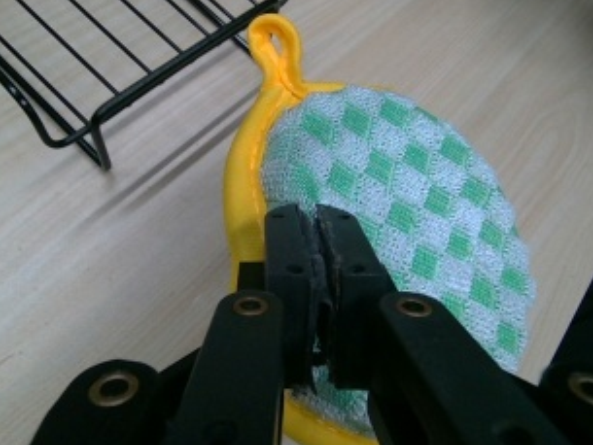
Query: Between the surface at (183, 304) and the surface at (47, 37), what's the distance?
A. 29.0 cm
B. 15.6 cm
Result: B. 15.6 cm
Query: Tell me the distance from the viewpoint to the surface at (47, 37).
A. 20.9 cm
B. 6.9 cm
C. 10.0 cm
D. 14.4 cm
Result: A. 20.9 cm
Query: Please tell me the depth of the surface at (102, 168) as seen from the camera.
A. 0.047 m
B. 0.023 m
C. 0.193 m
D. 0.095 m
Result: C. 0.193 m
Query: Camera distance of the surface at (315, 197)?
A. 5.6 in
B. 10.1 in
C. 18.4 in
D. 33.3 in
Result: A. 5.6 in
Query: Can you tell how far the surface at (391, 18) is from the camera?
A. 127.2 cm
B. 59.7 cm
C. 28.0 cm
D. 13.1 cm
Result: C. 28.0 cm
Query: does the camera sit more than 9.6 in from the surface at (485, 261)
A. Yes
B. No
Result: B. No
